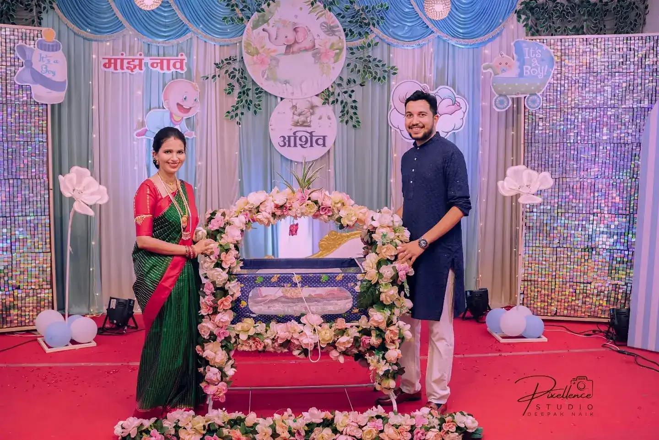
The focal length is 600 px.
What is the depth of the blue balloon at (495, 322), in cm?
477.7
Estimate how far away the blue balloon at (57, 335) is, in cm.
441.4
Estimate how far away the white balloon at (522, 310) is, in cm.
481.2
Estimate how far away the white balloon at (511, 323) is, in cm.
463.3
